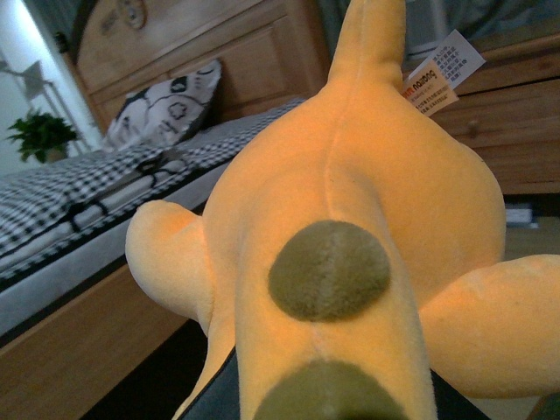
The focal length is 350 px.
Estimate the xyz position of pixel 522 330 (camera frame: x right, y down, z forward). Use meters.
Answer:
(0.068, 0.033, 0.097)

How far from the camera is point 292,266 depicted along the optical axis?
0.063 meters

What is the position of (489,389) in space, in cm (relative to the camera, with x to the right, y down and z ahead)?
(6.2, 5.2, 10.1)

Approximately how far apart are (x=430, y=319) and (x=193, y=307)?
83 millimetres

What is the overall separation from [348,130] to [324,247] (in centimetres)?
6.6

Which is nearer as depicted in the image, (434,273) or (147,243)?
(434,273)

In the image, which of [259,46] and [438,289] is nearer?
[438,289]

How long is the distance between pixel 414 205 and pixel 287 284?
0.063m

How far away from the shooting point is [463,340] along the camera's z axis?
10.1 cm

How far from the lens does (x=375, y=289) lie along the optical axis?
0.205 ft

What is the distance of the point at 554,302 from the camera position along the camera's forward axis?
0.319ft

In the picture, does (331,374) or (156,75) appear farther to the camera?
(156,75)

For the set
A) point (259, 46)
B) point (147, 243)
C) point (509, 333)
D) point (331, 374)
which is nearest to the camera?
point (331, 374)

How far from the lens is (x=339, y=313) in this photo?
6.1cm

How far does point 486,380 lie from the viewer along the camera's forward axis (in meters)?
0.100

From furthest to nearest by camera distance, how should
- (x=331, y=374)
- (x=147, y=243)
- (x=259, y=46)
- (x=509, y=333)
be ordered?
(x=259, y=46) → (x=147, y=243) → (x=509, y=333) → (x=331, y=374)

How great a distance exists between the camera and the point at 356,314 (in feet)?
0.201

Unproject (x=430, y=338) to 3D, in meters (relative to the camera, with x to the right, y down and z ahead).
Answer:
(0.045, 0.037, 0.104)

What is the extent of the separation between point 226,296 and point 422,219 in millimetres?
69

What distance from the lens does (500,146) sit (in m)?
1.023

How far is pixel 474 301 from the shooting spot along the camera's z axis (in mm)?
103
